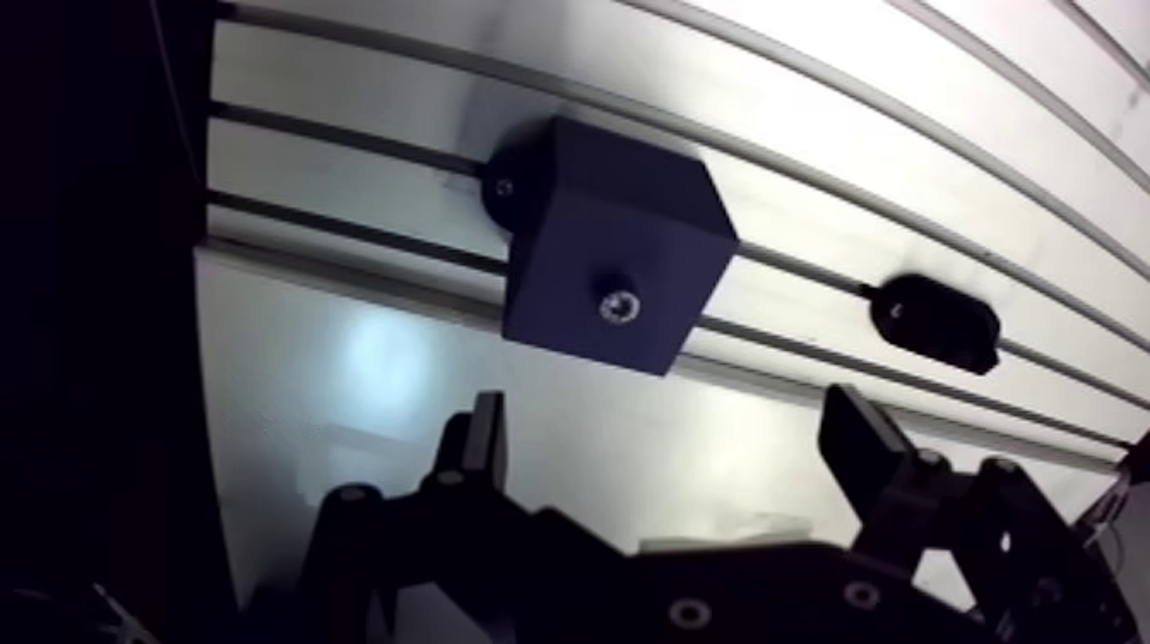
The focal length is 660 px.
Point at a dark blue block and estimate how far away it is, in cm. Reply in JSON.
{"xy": [608, 240], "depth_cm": 24.3}
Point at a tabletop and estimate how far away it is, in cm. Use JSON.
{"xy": [396, 369], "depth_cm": 36.2}
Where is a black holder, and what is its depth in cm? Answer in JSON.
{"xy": [933, 321], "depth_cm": 33.3}
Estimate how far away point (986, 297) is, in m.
0.34
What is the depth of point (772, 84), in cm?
26.9
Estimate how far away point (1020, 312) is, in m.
0.35
